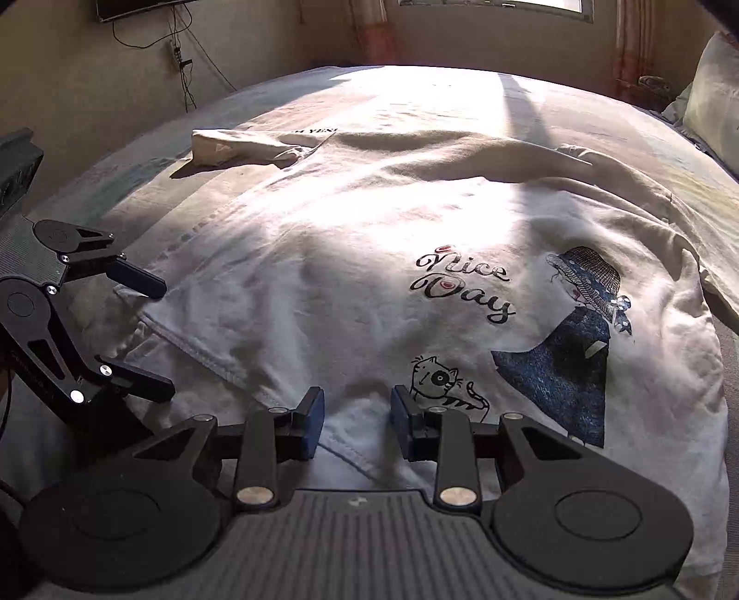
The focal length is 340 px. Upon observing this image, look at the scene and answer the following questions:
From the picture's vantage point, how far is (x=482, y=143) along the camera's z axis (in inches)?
12.67

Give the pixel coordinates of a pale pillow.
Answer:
[713,93]

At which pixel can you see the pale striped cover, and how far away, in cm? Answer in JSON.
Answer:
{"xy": [462, 93], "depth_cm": 64.5}

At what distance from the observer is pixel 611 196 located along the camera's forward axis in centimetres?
25.7

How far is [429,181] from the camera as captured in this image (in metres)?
0.315

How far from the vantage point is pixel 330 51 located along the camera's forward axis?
208.9 centimetres

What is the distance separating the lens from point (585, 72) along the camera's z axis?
1400 millimetres

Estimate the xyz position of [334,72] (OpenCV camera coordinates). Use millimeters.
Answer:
(-97, -1037, 1187)

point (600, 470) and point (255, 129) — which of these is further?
point (255, 129)

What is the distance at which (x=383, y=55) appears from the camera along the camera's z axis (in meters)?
1.955

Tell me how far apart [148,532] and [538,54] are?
2.579m

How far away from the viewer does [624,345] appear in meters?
0.159

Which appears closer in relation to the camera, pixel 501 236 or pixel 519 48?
pixel 501 236

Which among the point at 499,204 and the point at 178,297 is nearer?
the point at 178,297

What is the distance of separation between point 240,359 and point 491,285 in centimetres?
15.7

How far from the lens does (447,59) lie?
185.0 centimetres

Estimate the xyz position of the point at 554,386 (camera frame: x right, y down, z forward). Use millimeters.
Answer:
(99, 35, 151)

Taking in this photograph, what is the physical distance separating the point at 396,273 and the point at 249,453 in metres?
0.168

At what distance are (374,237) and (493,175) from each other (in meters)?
0.163
